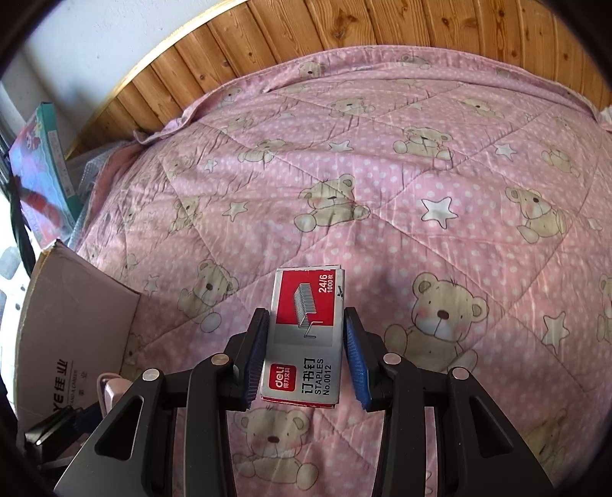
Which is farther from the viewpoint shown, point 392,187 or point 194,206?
point 194,206

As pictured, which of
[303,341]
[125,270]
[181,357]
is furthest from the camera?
[125,270]

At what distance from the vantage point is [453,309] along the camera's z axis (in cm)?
11.7

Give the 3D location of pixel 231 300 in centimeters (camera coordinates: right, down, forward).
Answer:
(-5.5, 3.6, 17.3)

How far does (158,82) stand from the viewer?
0.366m

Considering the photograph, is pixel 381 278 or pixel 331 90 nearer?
pixel 381 278

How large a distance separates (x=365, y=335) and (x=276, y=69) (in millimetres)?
444

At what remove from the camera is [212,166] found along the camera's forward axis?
0.290m

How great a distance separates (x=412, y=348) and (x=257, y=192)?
0.192 meters

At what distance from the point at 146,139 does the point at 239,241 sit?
566mm

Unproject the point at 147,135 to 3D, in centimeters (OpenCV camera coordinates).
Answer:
(-45.1, -34.0, 50.7)

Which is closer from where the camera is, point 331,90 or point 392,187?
point 392,187

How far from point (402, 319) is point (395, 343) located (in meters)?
0.015

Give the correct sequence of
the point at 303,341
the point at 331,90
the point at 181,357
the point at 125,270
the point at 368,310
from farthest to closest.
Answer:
the point at 331,90 > the point at 125,270 > the point at 181,357 > the point at 368,310 > the point at 303,341

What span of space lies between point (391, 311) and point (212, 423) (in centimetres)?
11.2

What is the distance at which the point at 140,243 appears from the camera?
27.2cm

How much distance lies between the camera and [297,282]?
0.122m

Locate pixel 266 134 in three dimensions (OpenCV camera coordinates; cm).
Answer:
(-5.0, -16.0, 28.5)

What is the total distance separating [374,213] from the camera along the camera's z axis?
0.555 ft

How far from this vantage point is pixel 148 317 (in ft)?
0.652

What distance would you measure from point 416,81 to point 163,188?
1.423 feet

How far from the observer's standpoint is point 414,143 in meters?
0.195

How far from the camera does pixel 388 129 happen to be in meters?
0.217
